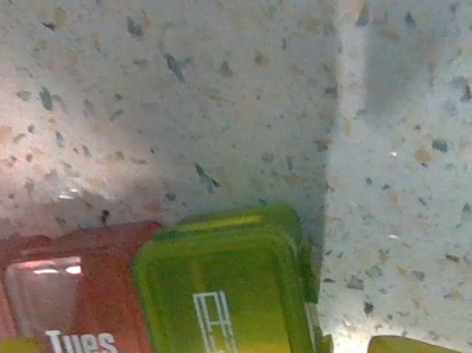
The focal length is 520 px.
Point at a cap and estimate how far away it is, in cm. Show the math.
Position in the image: (226, 283)
Edges: (156, 352), (313, 320)
Size in pixels = √((313 − 156)² + (352 − 320)²) = 160 px
True size ≈ 2.9 cm
Distance = focal length × true size / size in pixels = 520 × 2.9 / 160 = 9.4 cm
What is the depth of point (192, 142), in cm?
10.8
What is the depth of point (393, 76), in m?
0.09
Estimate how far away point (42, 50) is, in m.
0.11
